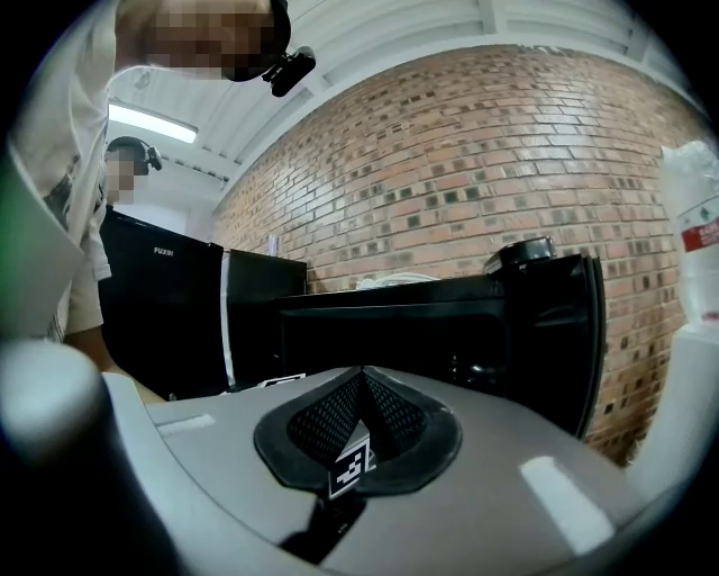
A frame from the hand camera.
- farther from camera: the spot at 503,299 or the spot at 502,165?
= spot at 502,165
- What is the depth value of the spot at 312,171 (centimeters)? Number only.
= 82.7
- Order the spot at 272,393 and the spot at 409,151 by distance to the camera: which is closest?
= spot at 272,393
